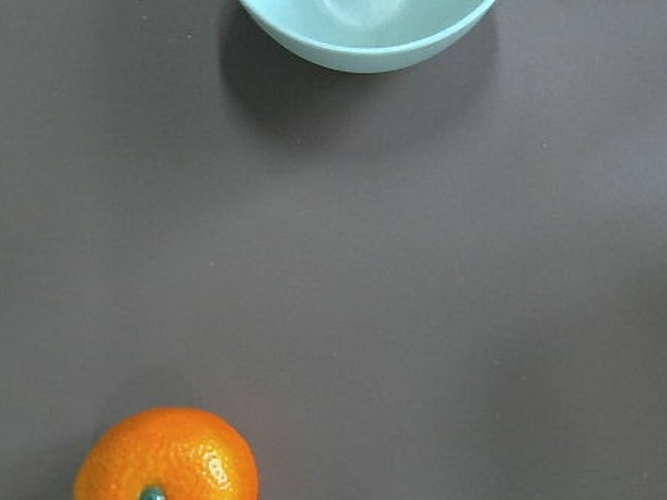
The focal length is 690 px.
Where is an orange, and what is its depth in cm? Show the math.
Pixel: (167, 497)
Endpoints: (73, 498), (258, 498)
Size in the image = 258 - 73 = 185 px
Actual size ≈ 7.1 cm
Distance from the camera = focal length * actual size / size in the image = 690 * 7.1 / 185 = 26.5 cm
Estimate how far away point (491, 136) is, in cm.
33.2
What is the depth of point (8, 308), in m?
0.327
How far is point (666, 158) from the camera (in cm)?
32.8
